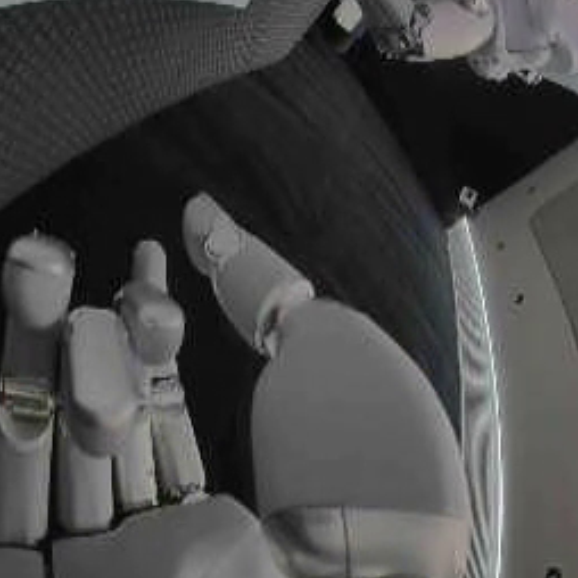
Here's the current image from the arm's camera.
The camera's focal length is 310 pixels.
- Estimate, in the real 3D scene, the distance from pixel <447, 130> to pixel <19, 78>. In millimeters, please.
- About 2791 millimeters.
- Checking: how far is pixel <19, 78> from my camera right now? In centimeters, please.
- About 11 centimeters.
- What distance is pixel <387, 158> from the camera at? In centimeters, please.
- About 206 centimeters.
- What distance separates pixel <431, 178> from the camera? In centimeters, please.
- About 254 centimeters.
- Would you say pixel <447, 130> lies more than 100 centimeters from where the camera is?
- Yes.
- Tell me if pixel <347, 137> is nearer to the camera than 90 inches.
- Yes.
